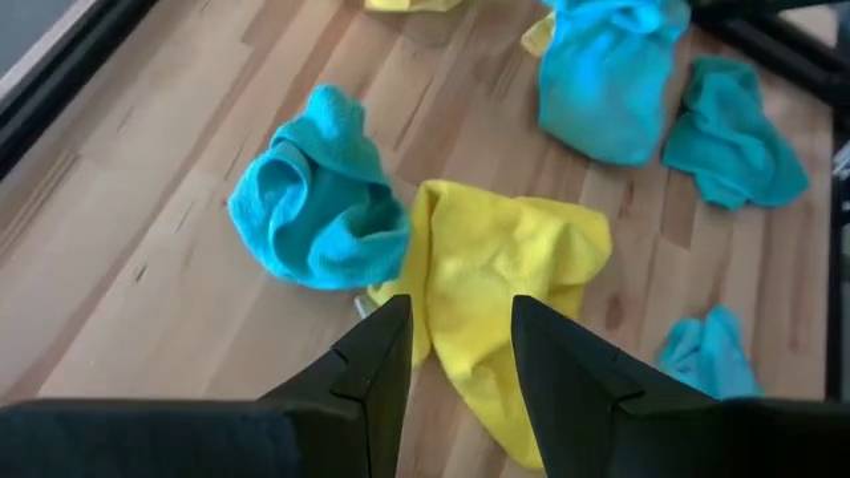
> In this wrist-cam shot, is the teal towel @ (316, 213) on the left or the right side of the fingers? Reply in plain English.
My answer: left.
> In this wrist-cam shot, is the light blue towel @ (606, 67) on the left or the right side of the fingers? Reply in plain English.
My answer: right.
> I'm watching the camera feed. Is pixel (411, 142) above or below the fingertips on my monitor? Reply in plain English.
In the photo, pixel (411, 142) is above the fingertips.
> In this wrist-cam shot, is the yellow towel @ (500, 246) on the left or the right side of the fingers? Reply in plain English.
My answer: right.
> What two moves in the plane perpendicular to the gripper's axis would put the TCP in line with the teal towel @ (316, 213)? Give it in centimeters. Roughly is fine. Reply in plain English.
Shift 8cm left and 2cm down.
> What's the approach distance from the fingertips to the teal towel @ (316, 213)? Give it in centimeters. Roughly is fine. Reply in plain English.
18cm or so.
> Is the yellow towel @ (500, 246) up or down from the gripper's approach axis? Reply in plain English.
It's down in the gripper's frame.
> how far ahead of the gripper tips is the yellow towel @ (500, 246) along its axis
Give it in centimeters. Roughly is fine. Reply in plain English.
Around 21cm to go.
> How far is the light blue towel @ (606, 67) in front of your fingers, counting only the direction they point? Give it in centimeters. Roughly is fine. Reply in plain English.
Still 35cm.
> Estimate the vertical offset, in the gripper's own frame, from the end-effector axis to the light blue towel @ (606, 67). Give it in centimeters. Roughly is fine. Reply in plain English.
Should be 7cm up.
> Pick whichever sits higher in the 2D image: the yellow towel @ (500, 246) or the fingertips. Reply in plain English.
In the 2D image, the yellow towel @ (500, 246) appears higher than the fingertips.
